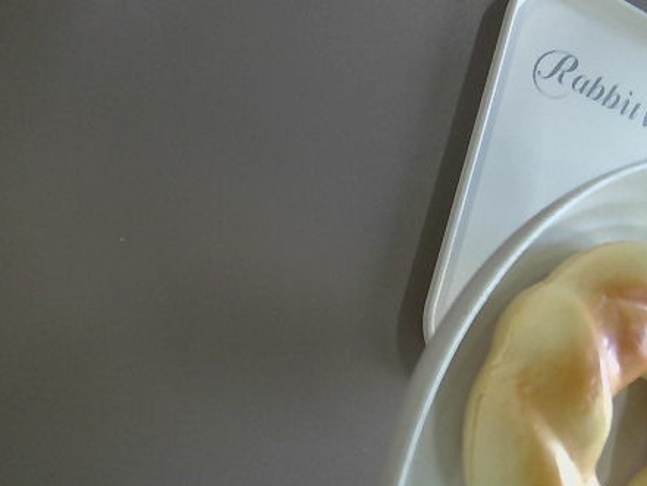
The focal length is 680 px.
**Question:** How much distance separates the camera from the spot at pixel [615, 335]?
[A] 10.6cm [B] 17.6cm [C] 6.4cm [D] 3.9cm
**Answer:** B

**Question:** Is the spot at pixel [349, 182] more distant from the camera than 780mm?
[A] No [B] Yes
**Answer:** A

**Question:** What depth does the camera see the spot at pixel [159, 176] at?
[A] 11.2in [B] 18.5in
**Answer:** A

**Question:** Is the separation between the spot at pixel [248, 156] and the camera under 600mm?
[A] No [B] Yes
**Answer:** B

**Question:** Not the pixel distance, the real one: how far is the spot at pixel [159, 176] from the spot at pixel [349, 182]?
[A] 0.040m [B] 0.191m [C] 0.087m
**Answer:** C

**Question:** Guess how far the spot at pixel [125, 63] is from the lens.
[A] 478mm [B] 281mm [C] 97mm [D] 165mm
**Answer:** B

